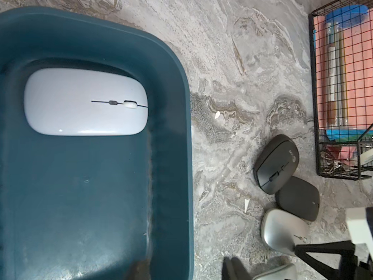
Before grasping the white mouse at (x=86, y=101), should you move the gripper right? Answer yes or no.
no
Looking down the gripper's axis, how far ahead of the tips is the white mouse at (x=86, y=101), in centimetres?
14.3 cm.
